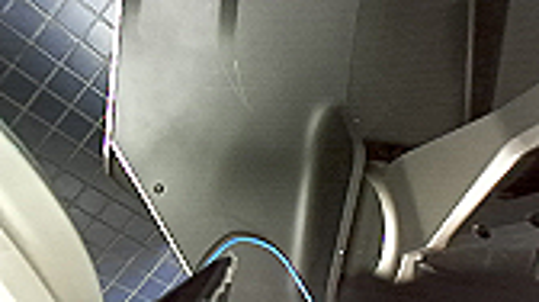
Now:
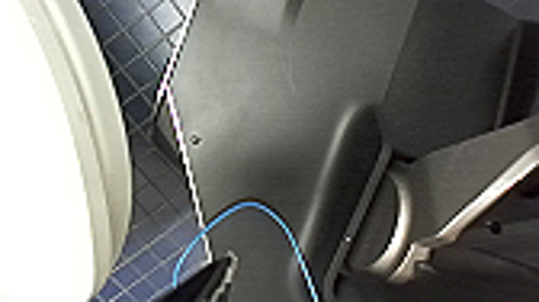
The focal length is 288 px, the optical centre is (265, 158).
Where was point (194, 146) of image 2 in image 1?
[159, 194]
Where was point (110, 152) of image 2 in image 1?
[56, 258]
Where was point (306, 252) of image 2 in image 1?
[301, 269]
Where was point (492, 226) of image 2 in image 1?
[479, 230]
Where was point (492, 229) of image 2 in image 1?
[480, 233]
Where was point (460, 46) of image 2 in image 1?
[415, 14]
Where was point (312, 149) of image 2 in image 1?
[285, 165]
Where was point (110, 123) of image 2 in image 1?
[48, 224]
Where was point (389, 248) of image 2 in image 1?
[382, 259]
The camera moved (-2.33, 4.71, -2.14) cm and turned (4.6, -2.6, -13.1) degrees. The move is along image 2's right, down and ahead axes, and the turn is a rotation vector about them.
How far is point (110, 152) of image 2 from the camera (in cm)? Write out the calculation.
Same point in image 1: (56, 258)
Lens distortion: small
Corrected for the turn = (56, 258) rotated by (-4.6, 2.6, 13.1) degrees = (51, 232)
Parallax in y = 232 − 152 = 80 px
Pixels from centre = 232 − 158 = 74 px
Depth = (focal length × move down − pixels from centre × move ahead) / parallax = (288 × 4.71 − 74 × (-2.14)) / 80 = (1356.48 − (-158.36)) / 80 = 1514.84 / 80 = 18.9 cm
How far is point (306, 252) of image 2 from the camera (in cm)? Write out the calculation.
Same point in image 1: (301, 269)
Lens distortion: small
Corrected for the turn = (301, 269) rotated by (-4.6, 2.6, 13.1) degrees = (286, 304)
Parallax in y = 304 − 252 = 52 px
Pixels from centre = 304 − 158 = 146 px
Depth = (focal length × move down − pixels from centre × move ahead) / parallax = (288 × 4.71 − 146 × (-2.14)) / 52 = (1356.48 − (-312.44)) / 52 = 1668.92 / 52 = 32.1 cm
